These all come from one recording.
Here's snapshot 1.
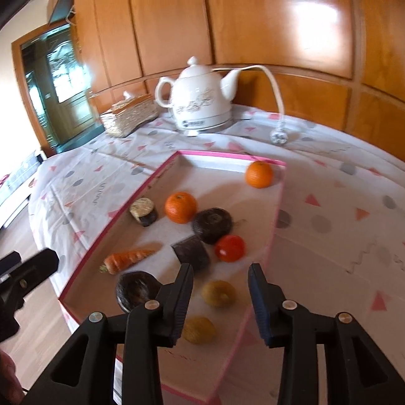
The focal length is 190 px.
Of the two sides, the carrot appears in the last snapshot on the left.
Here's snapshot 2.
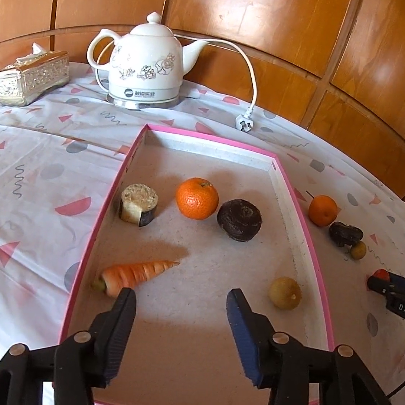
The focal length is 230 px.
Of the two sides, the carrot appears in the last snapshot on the left.
